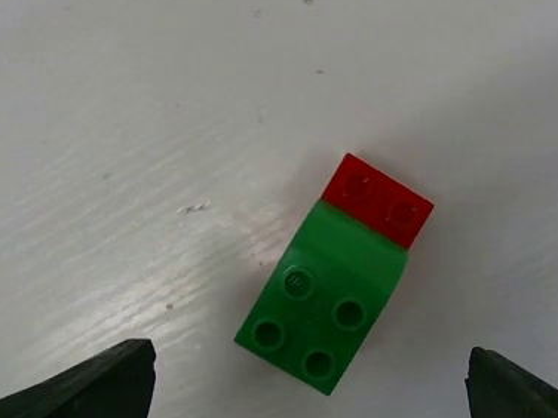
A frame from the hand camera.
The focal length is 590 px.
The distance from the fingertips to the green lego near (328, 288) is 2.1 centimeters.
The red lego near (365, 193) lies ahead of the gripper tips, along the gripper axis, by 5.1 centimeters.
The red lego near (365, 193) is positioned to the gripper's right.
